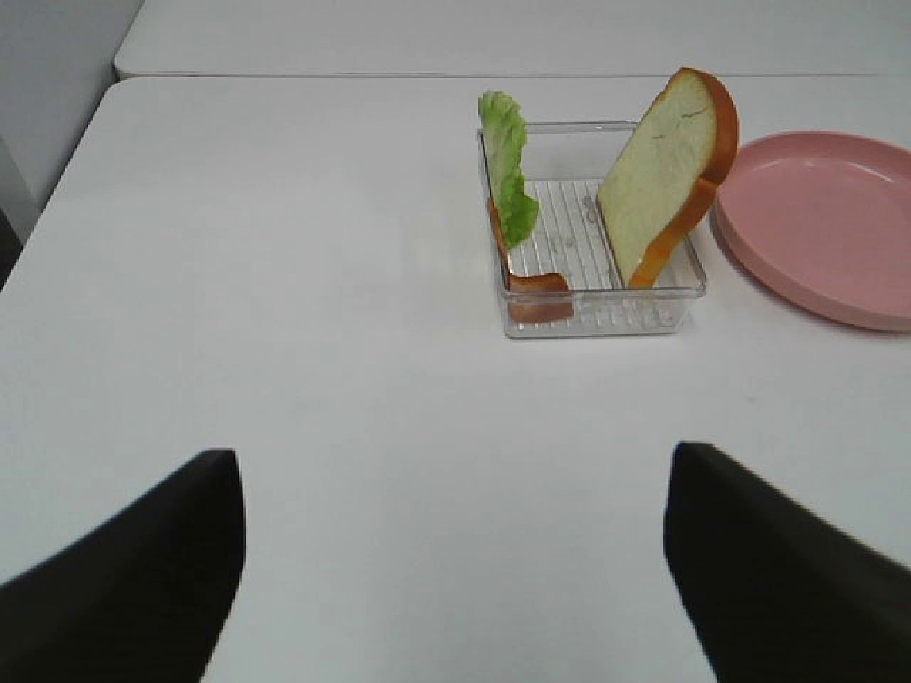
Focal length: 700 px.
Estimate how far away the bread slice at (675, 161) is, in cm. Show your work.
True size ≈ 13.7 cm
Opposite edges: (615, 260), (722, 87)
Apparent size = sqrt((722 - 615)^2 + (260 - 87)^2) = 203 px
Depth = focal length * true size / apparent size = 700 * 13.7 / 203 = 47.2 cm
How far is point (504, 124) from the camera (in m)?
0.501
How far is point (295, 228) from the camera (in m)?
0.544
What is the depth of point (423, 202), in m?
0.570
